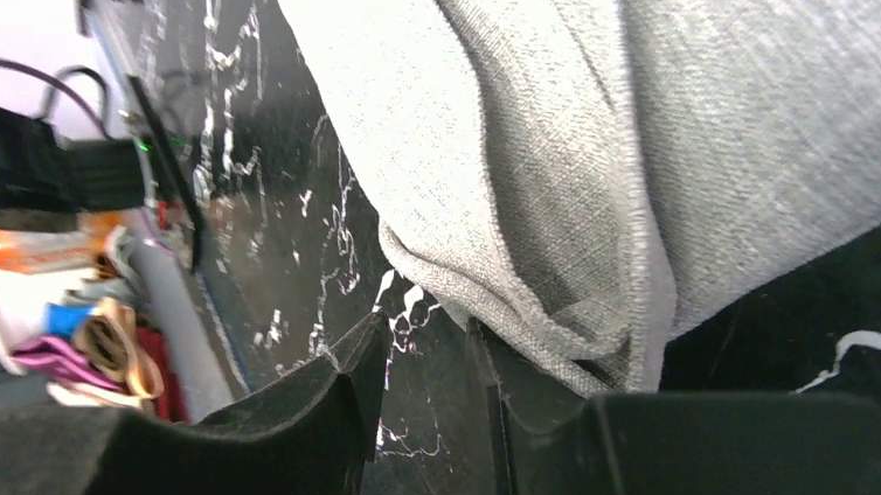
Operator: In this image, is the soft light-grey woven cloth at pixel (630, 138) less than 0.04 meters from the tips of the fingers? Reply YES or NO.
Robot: NO
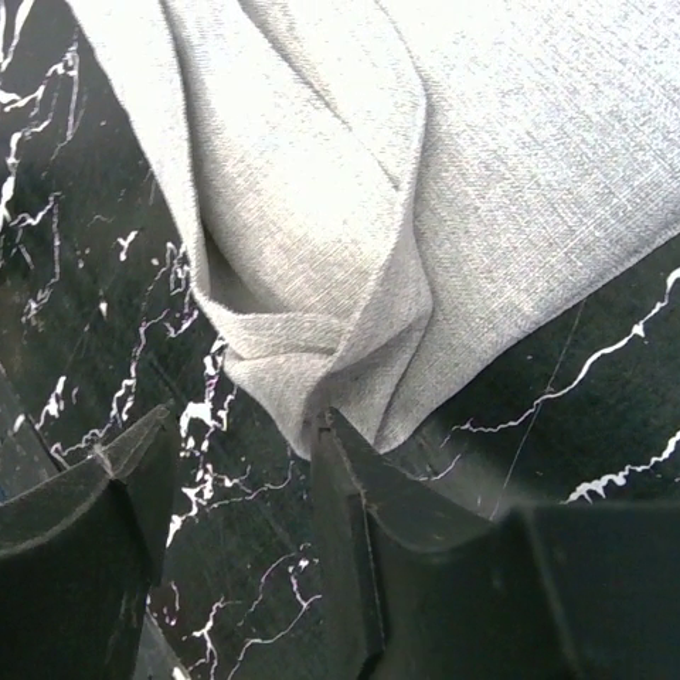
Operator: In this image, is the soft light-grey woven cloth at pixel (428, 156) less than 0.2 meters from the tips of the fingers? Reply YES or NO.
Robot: YES
